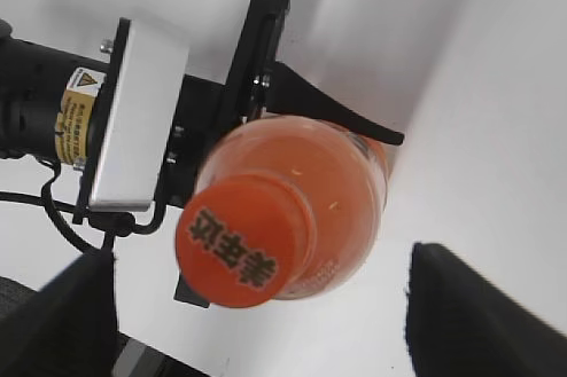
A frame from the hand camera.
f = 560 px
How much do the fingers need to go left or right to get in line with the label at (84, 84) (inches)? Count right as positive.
-3.3

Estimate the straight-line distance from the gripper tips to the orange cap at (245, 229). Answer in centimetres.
1.5

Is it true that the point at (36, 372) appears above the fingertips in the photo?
no

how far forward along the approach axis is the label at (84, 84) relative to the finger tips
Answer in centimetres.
17.0

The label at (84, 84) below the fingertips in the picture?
no

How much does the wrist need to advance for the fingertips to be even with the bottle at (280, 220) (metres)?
0.012

